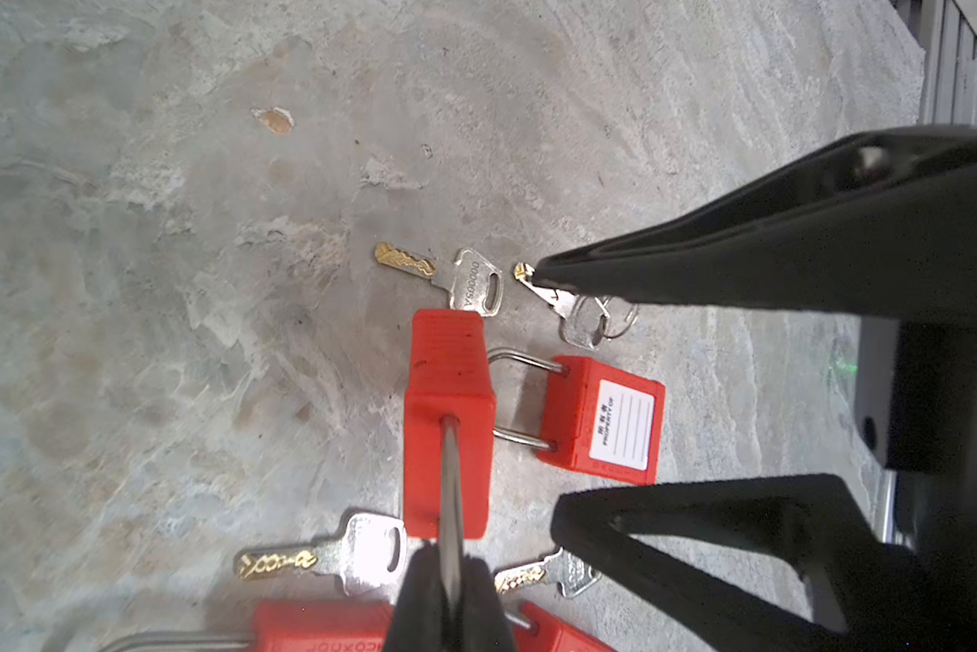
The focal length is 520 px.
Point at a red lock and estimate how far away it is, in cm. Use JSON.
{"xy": [449, 389], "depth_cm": 11.6}
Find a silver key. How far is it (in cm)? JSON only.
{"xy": [366, 554], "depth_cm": 16.8}
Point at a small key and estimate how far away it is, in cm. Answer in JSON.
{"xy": [469, 279], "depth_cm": 19.6}
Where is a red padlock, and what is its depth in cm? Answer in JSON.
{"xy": [603, 406], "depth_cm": 19.5}
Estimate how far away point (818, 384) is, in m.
0.306
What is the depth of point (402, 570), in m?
0.174
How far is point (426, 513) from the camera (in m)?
0.123
